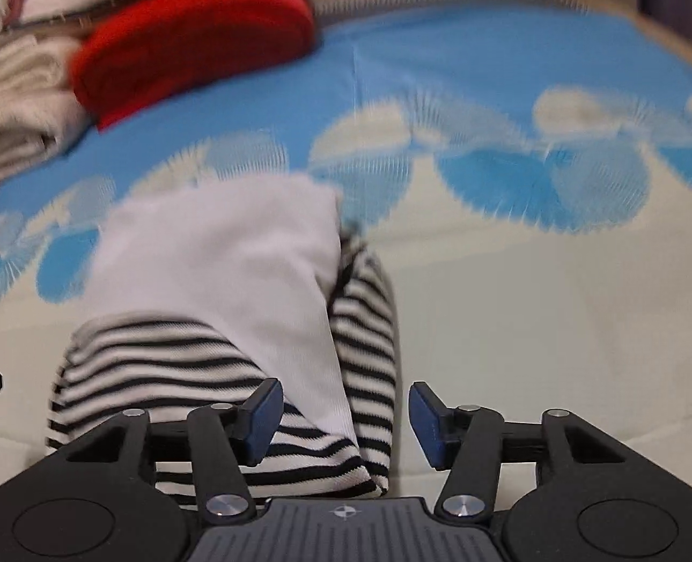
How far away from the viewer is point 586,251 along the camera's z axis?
0.31 metres

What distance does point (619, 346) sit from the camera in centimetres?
25.1

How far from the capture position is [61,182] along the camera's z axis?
0.69m

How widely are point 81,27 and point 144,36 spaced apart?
10.29 inches

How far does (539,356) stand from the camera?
26.5cm

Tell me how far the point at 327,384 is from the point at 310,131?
401 millimetres

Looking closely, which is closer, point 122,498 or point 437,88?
point 122,498

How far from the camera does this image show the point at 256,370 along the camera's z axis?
0.23 metres

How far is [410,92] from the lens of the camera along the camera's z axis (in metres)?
0.56

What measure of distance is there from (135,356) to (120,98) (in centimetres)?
82.1

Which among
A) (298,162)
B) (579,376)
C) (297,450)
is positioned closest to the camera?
(297,450)

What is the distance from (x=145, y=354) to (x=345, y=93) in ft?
1.68

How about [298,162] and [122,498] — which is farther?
[298,162]

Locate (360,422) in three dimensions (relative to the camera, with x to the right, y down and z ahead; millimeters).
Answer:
(9, 86, 235)

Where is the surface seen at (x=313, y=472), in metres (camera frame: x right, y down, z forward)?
(-0.018, 0.105, 0.203)

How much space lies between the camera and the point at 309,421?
0.22 meters

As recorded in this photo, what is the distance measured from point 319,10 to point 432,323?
114.4 centimetres

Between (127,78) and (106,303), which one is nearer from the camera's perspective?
(106,303)

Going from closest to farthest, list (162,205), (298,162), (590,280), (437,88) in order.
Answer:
1. (590,280)
2. (162,205)
3. (298,162)
4. (437,88)

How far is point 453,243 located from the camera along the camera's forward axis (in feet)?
1.15

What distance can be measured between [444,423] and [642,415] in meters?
0.23

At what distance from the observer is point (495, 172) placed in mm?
400

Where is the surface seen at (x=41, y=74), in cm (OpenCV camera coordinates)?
(-76.2, -53.2, 69.2)
